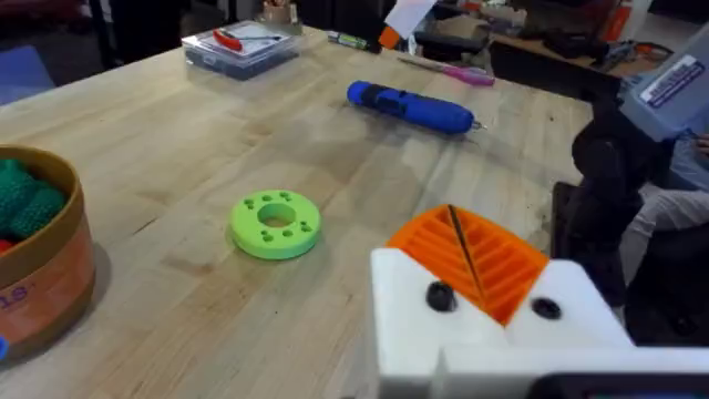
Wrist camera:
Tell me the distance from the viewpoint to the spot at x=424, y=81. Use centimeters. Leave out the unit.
80.8
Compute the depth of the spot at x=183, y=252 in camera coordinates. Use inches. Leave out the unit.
14.7
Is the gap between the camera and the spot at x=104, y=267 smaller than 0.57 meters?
yes
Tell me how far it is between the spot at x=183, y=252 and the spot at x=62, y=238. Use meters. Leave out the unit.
0.122
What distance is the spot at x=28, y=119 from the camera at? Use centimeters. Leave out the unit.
51.1
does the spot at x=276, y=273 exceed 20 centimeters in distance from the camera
yes
